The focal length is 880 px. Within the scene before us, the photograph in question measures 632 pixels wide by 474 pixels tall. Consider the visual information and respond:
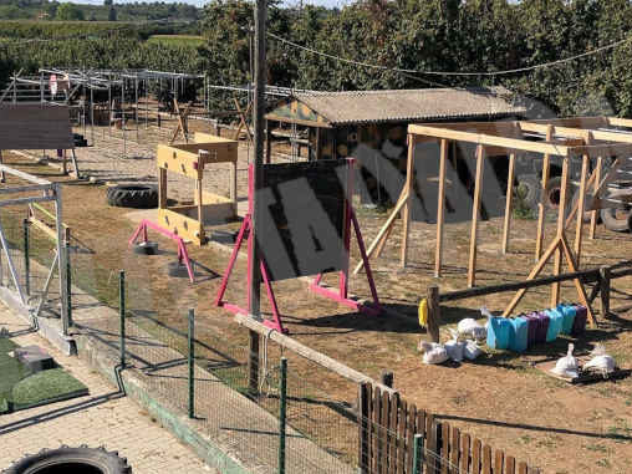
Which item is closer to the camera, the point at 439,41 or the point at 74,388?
the point at 74,388

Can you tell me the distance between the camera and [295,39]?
3827 centimetres

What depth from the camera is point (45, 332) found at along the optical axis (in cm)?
1280

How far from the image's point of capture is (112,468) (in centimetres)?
825

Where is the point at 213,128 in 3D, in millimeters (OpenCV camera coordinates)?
(-4469, -4712, 38295)

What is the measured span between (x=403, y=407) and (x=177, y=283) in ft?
27.7

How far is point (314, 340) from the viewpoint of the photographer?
12981 mm

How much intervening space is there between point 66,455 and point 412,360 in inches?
208

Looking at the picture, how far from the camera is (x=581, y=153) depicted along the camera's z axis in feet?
46.6

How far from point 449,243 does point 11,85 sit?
2174 centimetres

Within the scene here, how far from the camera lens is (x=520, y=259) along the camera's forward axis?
1783 cm

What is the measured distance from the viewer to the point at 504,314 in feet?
45.6

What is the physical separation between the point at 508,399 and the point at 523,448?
1.32 metres

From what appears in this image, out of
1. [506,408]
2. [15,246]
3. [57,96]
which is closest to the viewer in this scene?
[506,408]

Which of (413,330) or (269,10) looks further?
(269,10)

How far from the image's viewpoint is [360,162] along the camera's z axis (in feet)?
74.9

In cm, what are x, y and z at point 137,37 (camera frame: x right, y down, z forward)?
(-1519, -1694, 7466)

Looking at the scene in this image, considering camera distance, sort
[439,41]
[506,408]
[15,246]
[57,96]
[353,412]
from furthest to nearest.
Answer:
[57,96]
[439,41]
[15,246]
[506,408]
[353,412]

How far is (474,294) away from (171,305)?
4.87 m

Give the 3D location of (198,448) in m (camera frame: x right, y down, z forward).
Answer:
(-1.26, 2.27, 9.44)

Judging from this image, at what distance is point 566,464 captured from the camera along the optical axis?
9.30 m

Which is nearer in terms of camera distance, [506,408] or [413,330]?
[506,408]

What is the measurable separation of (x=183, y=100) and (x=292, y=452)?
130 feet
